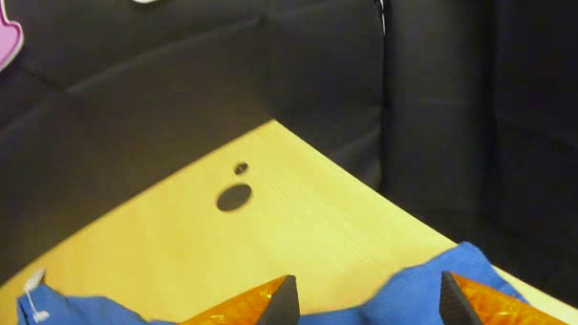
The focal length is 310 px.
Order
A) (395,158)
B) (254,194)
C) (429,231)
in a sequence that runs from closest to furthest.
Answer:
(429,231) → (254,194) → (395,158)

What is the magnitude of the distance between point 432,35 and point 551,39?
24.3cm

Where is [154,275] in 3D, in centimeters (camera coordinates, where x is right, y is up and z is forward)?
(-17.6, -15.6, 33.7)

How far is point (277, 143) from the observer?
520mm

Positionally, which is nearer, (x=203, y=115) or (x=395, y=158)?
(x=203, y=115)

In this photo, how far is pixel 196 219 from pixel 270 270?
156 millimetres

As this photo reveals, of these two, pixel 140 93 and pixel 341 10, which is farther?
pixel 341 10

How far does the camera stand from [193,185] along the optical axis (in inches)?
18.89

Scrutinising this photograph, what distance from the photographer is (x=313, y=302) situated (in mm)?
256

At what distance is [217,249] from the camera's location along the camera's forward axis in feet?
1.15

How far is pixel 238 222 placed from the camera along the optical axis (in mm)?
381

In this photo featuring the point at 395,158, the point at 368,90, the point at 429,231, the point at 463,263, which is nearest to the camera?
the point at 463,263

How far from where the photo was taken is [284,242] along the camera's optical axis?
332 mm

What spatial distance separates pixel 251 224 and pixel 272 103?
286 mm

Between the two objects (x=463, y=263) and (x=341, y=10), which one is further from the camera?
(x=341, y=10)

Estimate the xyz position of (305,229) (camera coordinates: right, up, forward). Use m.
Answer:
(0.016, -0.086, 0.339)

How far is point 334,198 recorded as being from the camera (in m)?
0.37

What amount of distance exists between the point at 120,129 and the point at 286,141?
0.28m

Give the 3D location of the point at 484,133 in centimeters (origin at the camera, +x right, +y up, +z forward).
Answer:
(43.5, 7.4, 58.6)

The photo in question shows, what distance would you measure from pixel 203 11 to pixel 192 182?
297mm

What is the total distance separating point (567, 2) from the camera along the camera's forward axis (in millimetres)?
260

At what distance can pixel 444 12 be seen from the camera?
46.7 centimetres

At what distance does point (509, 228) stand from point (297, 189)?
1.983ft
